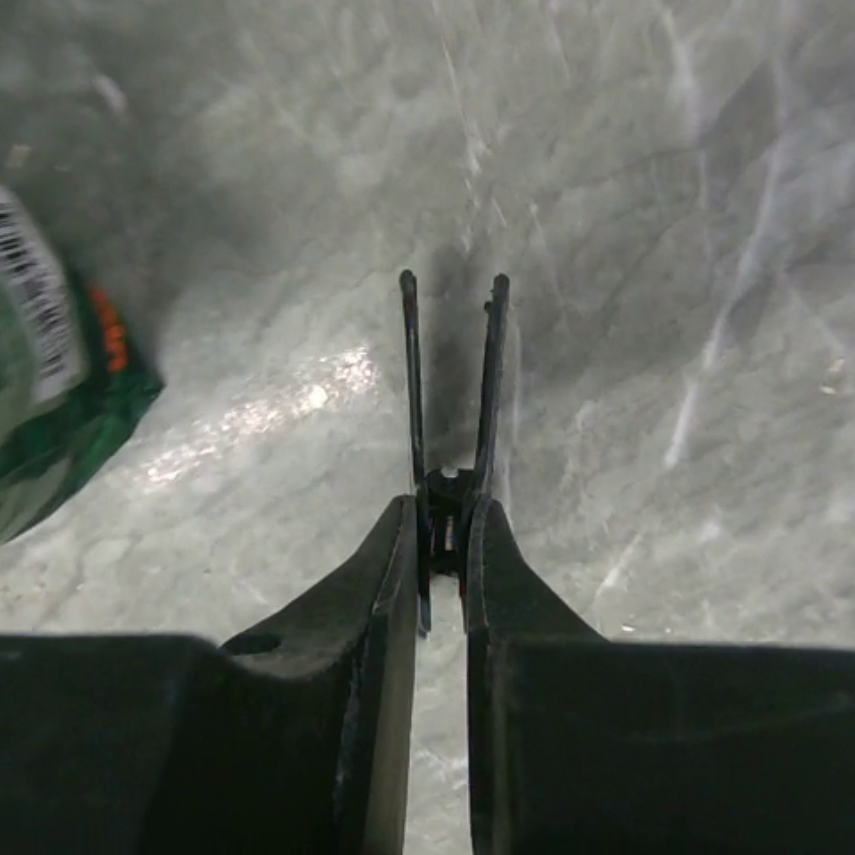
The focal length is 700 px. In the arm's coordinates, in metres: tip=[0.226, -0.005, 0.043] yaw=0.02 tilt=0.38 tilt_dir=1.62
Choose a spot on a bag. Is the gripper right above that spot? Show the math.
Bag: pixel (22, 383)
Where the gripper would land: (455, 429)
Gap right in the picture ≈ -0.071 m
Gap up in the picture ≈ 0.036 m
Picture right, in the arm's axes = (cos(yaw), sin(yaw)) = (cos(0.02), sin(0.02)) = (1.000, 0.020)
Picture up, in the arm's axes = (-sin(yaw), cos(yaw)) = (-0.020, 1.000)
Move = gap right · picture right + gap up · picture up = -0.071 · (1.000, 0.020) + 0.036 · (-0.020, 1.000) = (-0.072, 0.035) m
New position = tip + move = (0.226, -0.005) + (-0.072, 0.035) = (0.154, 0.030) m
Distance to move = √((-0.072)² + 0.035²) = 0.080 m
Lined up (within 0.02 m)? 0.080 ≥ 0.02, so no
